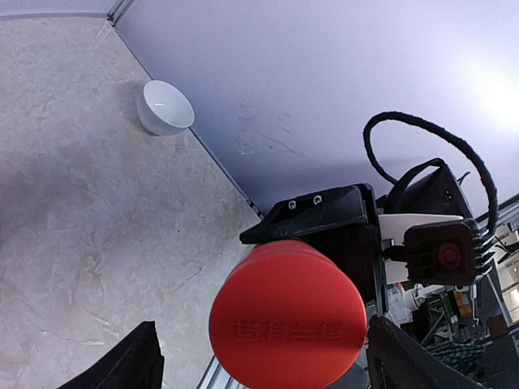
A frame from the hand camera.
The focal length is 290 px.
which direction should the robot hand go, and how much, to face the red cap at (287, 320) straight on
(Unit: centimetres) right 0.7 cm, then up 1.8 cm
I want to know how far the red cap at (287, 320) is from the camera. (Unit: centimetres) 8.1 cm
